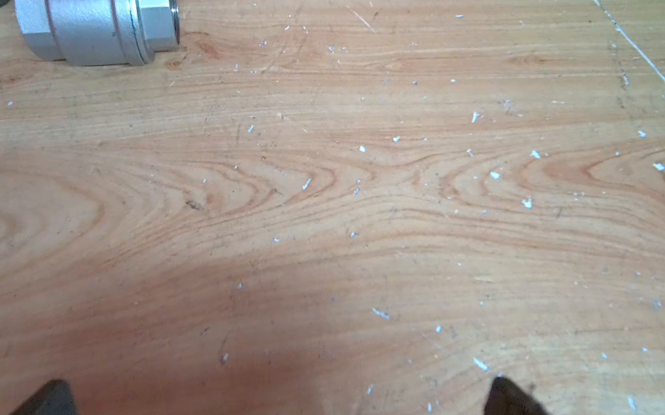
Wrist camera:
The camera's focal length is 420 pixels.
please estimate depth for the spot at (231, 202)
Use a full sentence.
The distance from the camera to the spot at (231, 202) is 0.176 m.
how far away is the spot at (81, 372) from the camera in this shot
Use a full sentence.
Along the camera's viewing axis, the spot at (81, 372) is 0.139 m out.
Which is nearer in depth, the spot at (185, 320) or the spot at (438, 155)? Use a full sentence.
Between the spot at (185, 320) and the spot at (438, 155), the one that comes first in depth is the spot at (185, 320).
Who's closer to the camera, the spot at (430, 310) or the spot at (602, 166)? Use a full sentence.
From the camera's viewpoint, the closer of the spot at (430, 310) and the spot at (602, 166) is the spot at (430, 310).
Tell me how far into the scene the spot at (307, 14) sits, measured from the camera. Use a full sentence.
Relative to the camera, the spot at (307, 14) sits at a depth of 0.232 m.
